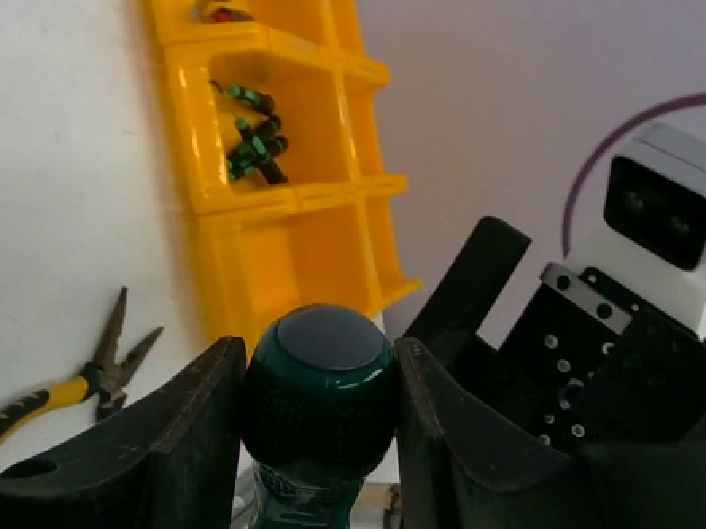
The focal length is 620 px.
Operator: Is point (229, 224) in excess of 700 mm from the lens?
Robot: No
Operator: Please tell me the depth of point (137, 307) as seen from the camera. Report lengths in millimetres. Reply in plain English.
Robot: The depth at point (137, 307) is 412 mm.
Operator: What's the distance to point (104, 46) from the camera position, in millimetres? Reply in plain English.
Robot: From where the picture was taken, point (104, 46) is about 416 mm away.
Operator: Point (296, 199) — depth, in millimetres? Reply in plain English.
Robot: The camera sees point (296, 199) at a depth of 469 mm.
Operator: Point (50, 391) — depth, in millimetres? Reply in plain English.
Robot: The distance between the camera and point (50, 391) comes out to 332 mm.
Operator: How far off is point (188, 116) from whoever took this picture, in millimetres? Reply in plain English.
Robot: From where the picture was taken, point (188, 116) is about 440 mm away.
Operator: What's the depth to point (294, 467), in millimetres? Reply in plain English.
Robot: In camera coordinates, point (294, 467) has a depth of 123 mm.
